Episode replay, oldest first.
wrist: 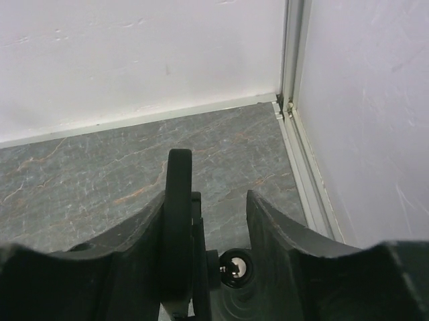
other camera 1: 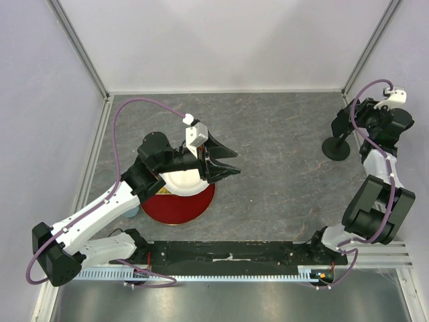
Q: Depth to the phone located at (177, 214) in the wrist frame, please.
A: 0.116 m.
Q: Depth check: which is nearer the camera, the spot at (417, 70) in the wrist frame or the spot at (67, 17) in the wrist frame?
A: The spot at (417, 70) in the wrist frame.
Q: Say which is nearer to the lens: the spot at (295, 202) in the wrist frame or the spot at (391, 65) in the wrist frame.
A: The spot at (391, 65) in the wrist frame.
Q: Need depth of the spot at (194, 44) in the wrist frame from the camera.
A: 0.432 m.
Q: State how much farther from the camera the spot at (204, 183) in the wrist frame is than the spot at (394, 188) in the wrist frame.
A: 0.195 m.
